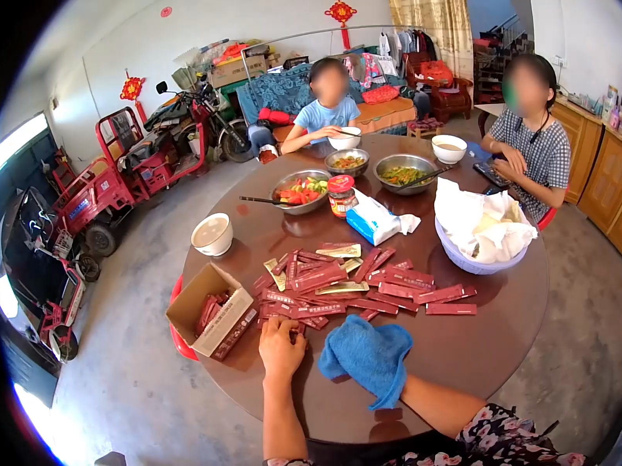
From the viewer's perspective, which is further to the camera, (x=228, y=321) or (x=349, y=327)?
(x=228, y=321)

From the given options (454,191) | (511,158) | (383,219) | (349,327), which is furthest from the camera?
(511,158)

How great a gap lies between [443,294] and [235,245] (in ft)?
2.048

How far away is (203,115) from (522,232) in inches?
112.04

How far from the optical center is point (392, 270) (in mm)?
500

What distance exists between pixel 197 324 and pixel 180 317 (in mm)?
49

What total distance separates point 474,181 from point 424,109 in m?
1.985

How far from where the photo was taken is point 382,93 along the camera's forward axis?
2.193 m

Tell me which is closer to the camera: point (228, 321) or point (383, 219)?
point (228, 321)

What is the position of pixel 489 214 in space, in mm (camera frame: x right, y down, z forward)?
(375, -42, 399)

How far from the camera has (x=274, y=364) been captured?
1.210 feet

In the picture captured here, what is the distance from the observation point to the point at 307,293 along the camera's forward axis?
1.644 ft

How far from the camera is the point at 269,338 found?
40.2 cm

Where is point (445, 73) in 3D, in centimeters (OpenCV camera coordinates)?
(185.5, -236.8, 244.4)

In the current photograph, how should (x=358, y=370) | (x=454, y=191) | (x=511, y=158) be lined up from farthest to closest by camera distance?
(x=511, y=158) → (x=454, y=191) → (x=358, y=370)

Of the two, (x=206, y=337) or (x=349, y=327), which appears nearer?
(x=349, y=327)

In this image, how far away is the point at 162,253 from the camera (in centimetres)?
214.1

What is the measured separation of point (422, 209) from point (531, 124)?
632mm

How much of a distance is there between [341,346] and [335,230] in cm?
43.6

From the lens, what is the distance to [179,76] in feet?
8.411

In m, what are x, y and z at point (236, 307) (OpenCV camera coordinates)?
(-0.159, 0.152, 0.462)

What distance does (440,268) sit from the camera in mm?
563

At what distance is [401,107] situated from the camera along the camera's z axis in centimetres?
206.6
